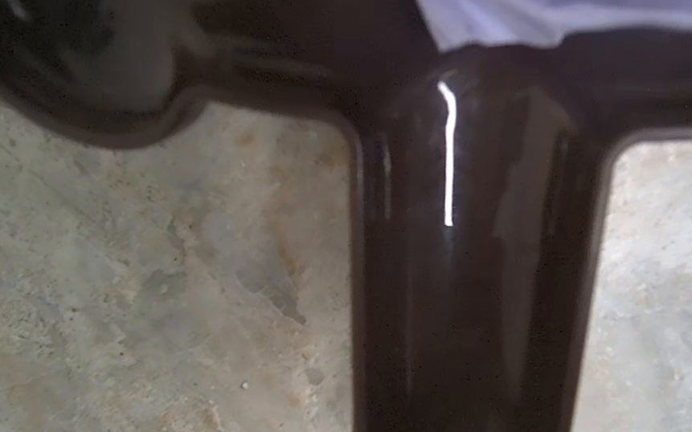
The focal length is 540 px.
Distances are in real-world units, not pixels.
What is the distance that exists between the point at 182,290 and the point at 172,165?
1.18 inches

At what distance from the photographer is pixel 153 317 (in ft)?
0.462

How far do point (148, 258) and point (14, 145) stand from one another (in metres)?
0.034

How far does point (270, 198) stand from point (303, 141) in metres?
0.015

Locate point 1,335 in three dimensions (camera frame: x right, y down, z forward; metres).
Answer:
(-0.086, 0.029, 0.154)

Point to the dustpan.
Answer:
(468, 269)

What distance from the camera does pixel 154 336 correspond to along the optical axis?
0.470 feet

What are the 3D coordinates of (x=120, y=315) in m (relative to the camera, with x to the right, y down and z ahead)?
(-0.053, 0.023, 0.143)

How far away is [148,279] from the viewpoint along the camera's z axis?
0.447ft

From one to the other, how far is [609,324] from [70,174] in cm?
12.2

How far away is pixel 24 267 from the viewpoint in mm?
143

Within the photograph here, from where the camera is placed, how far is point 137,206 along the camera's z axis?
12.8 cm

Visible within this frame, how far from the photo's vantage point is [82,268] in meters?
0.139

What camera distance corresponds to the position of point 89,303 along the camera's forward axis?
14.3 cm

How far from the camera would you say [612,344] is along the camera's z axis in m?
0.114
